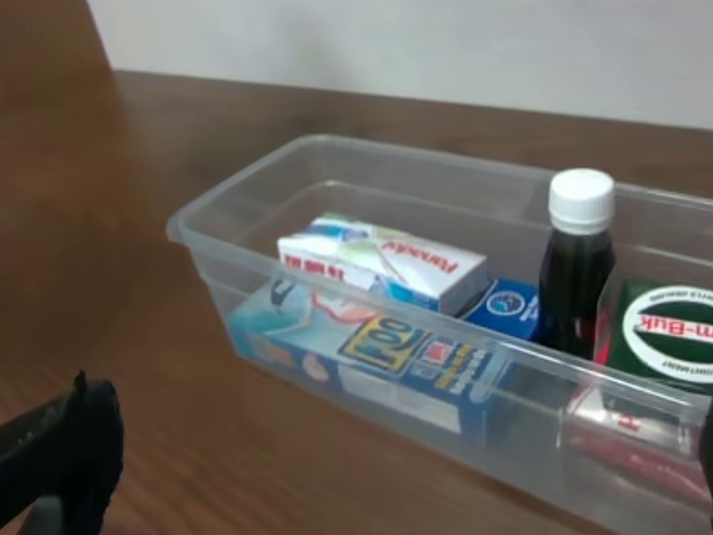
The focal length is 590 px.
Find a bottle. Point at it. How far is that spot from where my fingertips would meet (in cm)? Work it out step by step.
Where the fingertips would meet: pixel (409, 433), depth ≈ 9.5 cm
Bottle: pixel (579, 262), depth ≈ 28.0 cm
Forward = object depth − fingertip depth = 28.0 − 9.5 = 18.5 cm
Right of the fingertips ≈ 8.1 cm
Down from the fingertips ≈ -1.3 cm
Straight-line distance = √(forward² + right² + down²) = √(18.5² + 8.1² + (-1.3)²) = 20.2 cm
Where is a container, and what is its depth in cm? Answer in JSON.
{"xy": [471, 203], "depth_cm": 35.1}
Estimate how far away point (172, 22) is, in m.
0.876
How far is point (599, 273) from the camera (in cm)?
28.5
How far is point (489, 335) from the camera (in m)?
0.218
